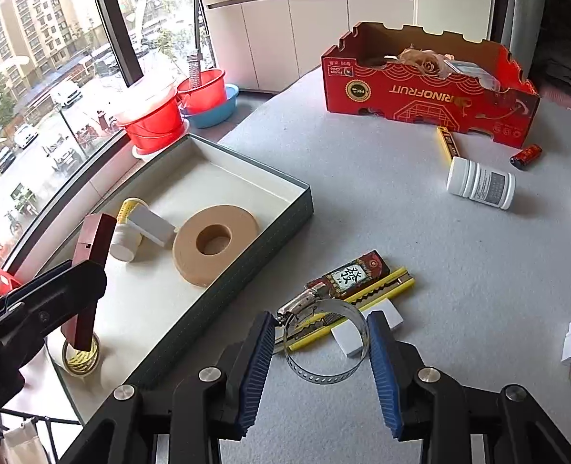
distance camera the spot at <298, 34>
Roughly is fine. 115cm
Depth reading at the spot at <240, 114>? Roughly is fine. 155cm
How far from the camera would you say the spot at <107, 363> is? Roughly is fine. 22cm
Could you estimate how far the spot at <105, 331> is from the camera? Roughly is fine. 24cm
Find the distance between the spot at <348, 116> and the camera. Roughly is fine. 39cm
